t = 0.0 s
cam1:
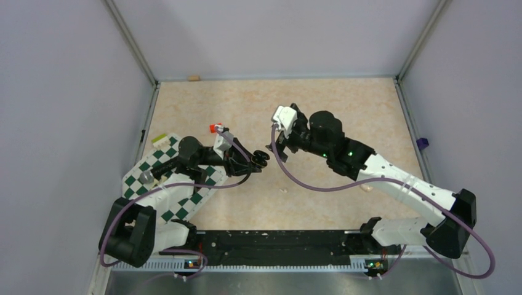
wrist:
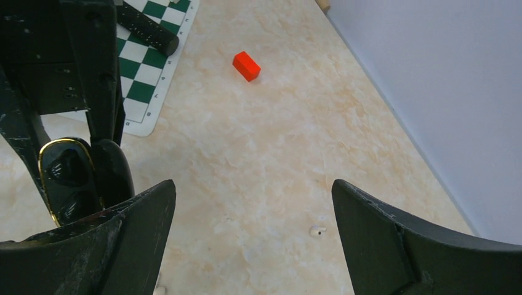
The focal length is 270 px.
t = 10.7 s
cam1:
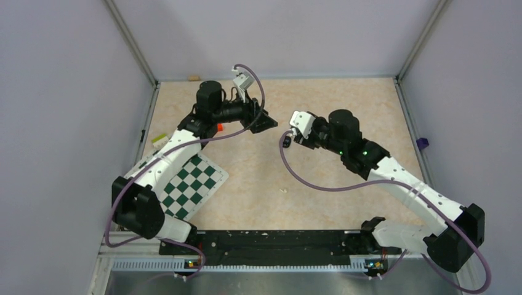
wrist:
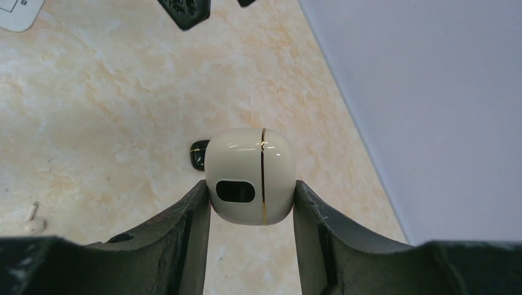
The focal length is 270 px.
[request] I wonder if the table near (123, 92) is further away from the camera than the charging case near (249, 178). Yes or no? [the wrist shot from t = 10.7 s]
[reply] Yes
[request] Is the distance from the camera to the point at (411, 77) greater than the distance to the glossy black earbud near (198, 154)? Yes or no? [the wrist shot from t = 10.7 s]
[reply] Yes
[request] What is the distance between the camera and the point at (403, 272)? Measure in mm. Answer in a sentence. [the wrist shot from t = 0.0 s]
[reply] It's 77 mm away.
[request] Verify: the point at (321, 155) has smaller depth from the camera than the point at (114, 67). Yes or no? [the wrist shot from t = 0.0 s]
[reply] No
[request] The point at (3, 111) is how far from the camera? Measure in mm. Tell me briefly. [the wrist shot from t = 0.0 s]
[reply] 129 mm from the camera.
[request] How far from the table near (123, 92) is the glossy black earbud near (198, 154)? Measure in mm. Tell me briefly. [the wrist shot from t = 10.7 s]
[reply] Around 129 mm, point to point.
